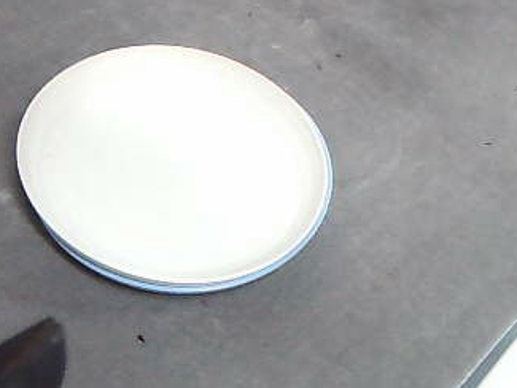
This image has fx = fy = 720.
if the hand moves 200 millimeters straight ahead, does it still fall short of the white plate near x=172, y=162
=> yes
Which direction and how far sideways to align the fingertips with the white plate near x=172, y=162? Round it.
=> It's 12 centimeters left.
